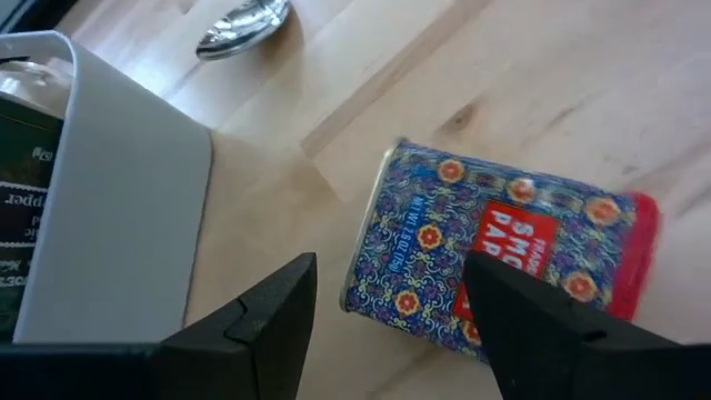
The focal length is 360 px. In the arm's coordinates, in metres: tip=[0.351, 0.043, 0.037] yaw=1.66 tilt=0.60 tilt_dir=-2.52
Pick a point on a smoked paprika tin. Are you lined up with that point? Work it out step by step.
Smoked paprika tin: at (569, 231)
Where the gripper would land, going straight down: (399, 265)
Offset right in the picture ≈ 0.051 m
Offset up in the picture ≈ 0.009 m
Picture right, in the arm's axes = (cos(yaw), sin(yaw)) = (cos(1.66), sin(1.66)) = (-0.089, 0.996)
Picture up, in the arm's axes = (-sin(yaw), cos(yaw)) = (-0.996, -0.089)
Move = offset right × picture right + offset up × picture up = 0.051 × (-0.089, 0.996) + 0.009 × (-0.996, -0.089) = (-0.014, 0.050) m
Goal = tip + move = (0.351, 0.043) + (-0.014, 0.050) = (0.337, 0.093) m
Distance to move = √((-0.014)² + 0.050²) = 0.052 m
Lined up (within 0.02 m)? 0.052 ≥ 0.02, so no
